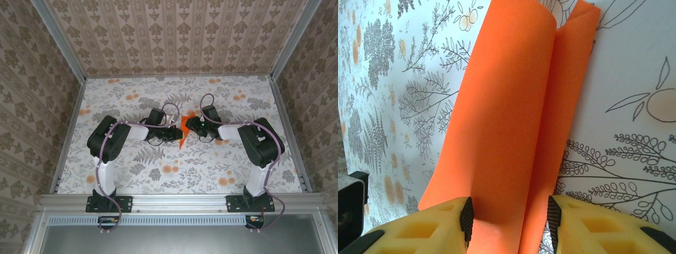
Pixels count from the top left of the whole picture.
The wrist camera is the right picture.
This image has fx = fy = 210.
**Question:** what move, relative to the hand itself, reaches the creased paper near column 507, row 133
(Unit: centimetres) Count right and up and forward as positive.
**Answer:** (-0.2, 3.2, 0.9)

